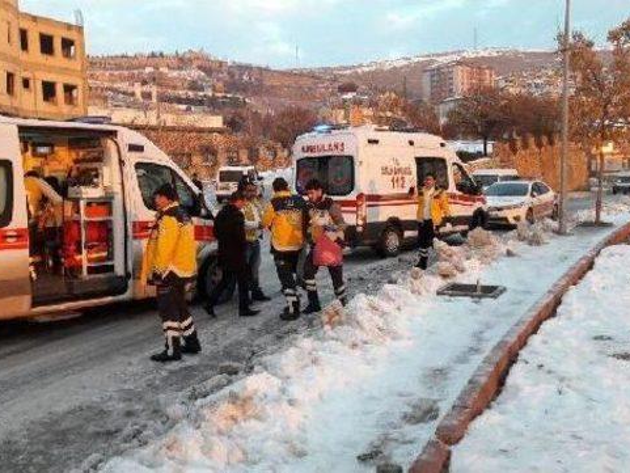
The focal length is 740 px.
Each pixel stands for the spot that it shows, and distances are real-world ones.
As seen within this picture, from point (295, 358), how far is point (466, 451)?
2165 millimetres

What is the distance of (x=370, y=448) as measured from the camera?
511 cm

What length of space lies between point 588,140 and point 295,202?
46.7 ft

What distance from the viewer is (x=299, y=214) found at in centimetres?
970

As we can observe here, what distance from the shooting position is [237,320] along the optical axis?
9572 mm

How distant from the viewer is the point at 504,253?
568 inches

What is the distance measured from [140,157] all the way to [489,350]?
5.17 meters

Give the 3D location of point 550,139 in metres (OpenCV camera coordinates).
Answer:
(24.28, -10.00, 77.11)

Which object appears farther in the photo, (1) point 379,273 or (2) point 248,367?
(1) point 379,273

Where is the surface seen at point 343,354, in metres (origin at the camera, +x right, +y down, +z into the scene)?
(0.28, 1.14, 7.14)

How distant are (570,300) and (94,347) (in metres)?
6.15

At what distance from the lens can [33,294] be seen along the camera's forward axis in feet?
27.6

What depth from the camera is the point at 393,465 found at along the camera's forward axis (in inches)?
183

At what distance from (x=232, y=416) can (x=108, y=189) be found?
502 centimetres

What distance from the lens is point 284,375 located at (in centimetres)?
636

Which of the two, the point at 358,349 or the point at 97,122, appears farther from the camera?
the point at 97,122

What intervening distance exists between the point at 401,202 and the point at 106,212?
7.41 meters

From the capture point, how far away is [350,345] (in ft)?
24.4

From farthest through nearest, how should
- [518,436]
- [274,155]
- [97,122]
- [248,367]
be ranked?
[274,155]
[97,122]
[248,367]
[518,436]

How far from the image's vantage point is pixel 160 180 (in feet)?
33.0

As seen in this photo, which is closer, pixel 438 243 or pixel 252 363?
pixel 252 363

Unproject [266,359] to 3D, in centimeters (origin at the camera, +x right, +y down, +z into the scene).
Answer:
(-46, 117, 695)

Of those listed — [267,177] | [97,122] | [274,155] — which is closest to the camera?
[97,122]
